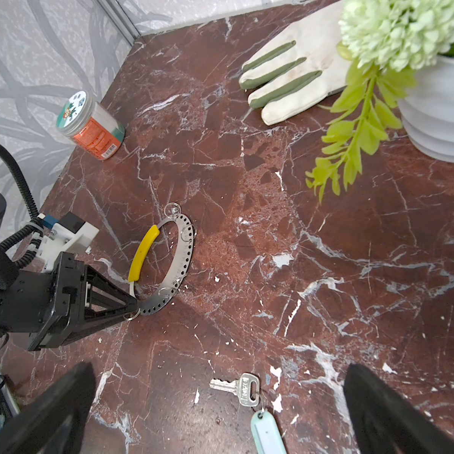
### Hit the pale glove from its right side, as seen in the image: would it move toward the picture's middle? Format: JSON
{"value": "yes"}

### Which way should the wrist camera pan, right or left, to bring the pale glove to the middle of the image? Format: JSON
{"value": "right"}

